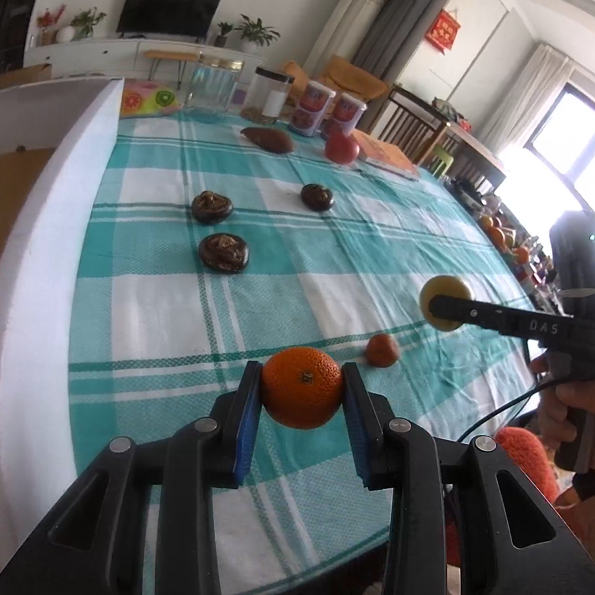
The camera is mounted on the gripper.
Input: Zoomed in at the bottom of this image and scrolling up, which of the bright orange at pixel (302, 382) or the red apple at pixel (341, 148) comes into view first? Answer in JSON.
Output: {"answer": "the bright orange"}
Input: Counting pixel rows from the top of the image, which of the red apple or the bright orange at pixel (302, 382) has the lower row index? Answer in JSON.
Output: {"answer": "the red apple"}
